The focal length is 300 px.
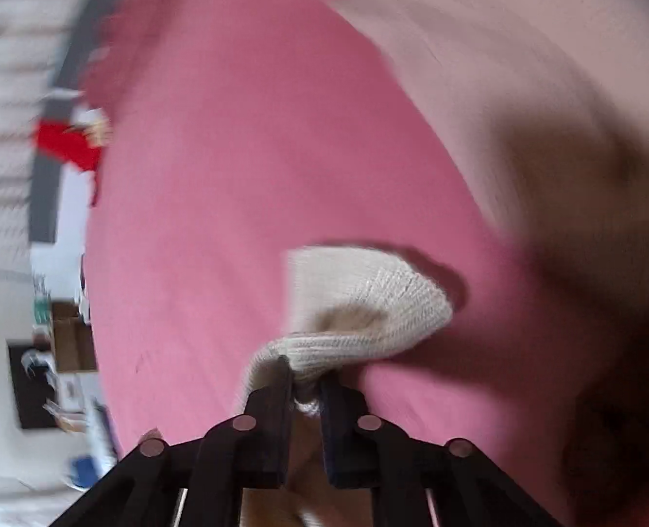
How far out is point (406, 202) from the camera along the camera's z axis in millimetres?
124

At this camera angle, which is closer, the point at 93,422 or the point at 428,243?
the point at 428,243

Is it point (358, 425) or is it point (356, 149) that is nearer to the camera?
point (358, 425)

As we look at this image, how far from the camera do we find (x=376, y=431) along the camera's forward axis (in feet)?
0.239

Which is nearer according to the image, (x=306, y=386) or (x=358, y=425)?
(x=358, y=425)

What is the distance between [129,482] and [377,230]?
5.19 inches

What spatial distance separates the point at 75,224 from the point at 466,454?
6.570 feet

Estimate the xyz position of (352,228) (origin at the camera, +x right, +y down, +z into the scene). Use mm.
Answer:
(14, -17, 141)

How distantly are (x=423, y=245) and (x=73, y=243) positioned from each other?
2072 mm

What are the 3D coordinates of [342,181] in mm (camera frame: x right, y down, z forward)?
(9, -41, 145)

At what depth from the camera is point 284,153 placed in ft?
0.550

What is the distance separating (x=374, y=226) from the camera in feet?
0.439

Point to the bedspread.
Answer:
(239,188)

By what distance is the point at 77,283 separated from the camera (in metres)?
1.625

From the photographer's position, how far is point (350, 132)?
0.468 feet

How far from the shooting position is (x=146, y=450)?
59mm

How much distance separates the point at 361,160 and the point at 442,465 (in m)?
0.129

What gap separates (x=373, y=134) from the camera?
135 mm
